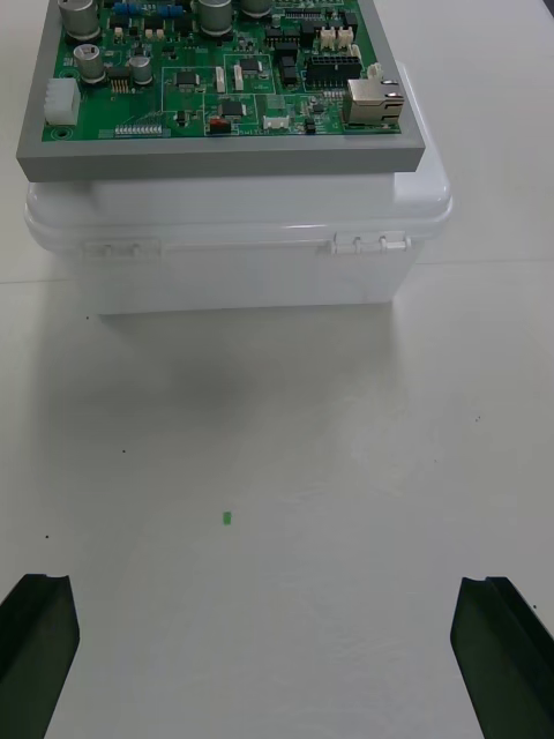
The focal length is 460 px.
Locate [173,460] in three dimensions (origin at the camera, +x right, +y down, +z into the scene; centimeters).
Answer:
(-6.6, 6.1, 30.8)

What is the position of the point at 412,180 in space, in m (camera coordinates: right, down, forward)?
(0.082, -0.110, 0.261)

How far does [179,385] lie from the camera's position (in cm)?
33.1

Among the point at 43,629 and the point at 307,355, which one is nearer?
the point at 43,629

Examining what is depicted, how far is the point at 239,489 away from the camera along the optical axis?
0.302 meters

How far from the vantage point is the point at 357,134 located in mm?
222

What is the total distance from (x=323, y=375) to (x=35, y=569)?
22.8 centimetres

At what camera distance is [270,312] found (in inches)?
14.27

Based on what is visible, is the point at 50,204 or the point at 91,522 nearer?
the point at 50,204

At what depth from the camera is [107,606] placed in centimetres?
26.8

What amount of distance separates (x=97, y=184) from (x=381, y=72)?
15.8 cm

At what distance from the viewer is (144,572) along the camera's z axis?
0.277 m

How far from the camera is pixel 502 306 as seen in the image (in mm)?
377

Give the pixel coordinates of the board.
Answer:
(219, 81)

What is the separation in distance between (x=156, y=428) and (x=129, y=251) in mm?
122

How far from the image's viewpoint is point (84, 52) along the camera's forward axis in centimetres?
21.8

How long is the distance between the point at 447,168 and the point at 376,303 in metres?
0.185

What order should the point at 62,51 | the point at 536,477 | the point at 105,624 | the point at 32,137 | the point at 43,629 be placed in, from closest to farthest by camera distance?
the point at 43,629, the point at 32,137, the point at 62,51, the point at 105,624, the point at 536,477
